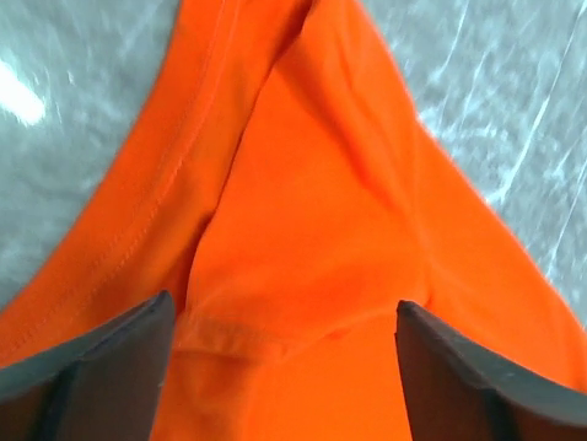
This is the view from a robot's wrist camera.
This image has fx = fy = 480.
If I'm looking through this camera, how far away is pixel 48,243 (meters)? Round it. 0.21m
please estimate depth for pixel 348,143
Give it in meters. Round it. 0.27m
how much deeper in the frame is pixel 575,156 than pixel 73,285
Give it in meters. Round it. 0.24m
distance from camera to pixel 463,144 (meters)? Round it. 0.36m
Let me check the distance from pixel 73,285 to pixel 348,143. Give it in meters. Round it. 0.16m
